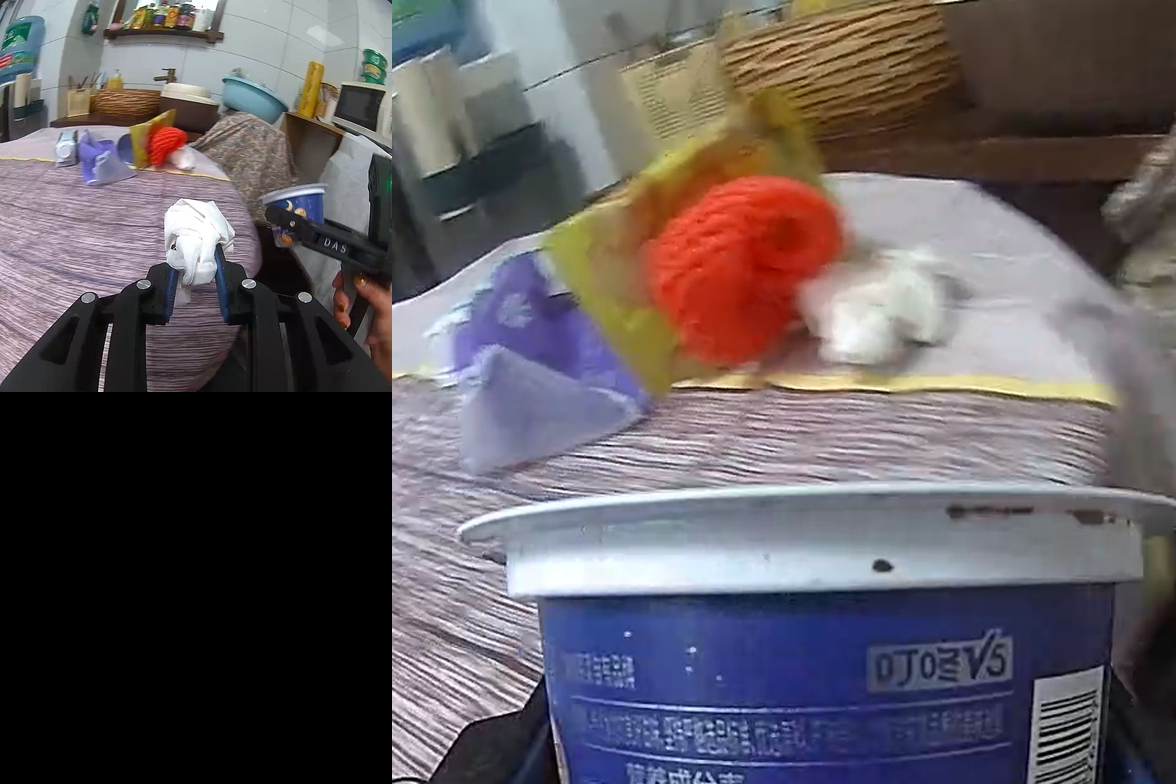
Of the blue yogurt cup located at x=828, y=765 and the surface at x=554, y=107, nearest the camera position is the blue yogurt cup located at x=828, y=765.
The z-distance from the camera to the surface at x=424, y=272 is 1065 mm.
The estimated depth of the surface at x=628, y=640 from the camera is 67 mm.
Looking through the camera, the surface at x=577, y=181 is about 1158 mm away.
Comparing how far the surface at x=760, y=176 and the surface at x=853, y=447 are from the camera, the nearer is the surface at x=853, y=447.
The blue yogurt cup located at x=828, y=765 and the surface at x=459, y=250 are 1146 mm apart.
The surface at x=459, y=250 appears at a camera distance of 1071 mm.
